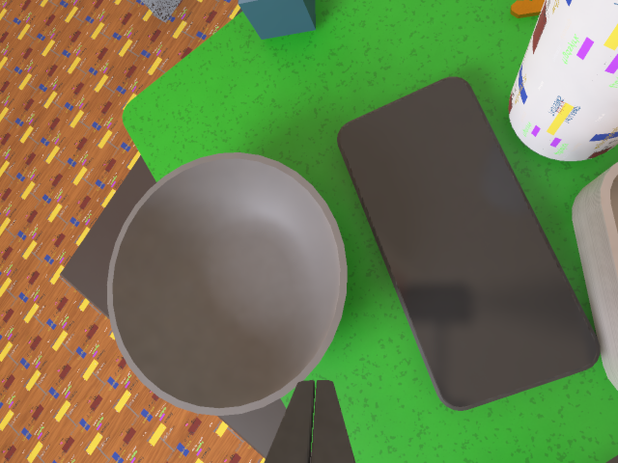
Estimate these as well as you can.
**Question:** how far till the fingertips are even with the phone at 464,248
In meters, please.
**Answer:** about 0.055 meters

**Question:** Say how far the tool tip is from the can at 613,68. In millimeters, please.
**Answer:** about 134 millimeters

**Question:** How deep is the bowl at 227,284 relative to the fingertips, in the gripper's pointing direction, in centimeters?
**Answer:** about 7.4 centimeters

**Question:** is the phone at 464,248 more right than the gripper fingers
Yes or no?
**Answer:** yes

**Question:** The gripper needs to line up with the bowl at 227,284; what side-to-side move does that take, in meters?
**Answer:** 0.049 meters left

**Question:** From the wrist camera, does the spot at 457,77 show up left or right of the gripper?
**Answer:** right

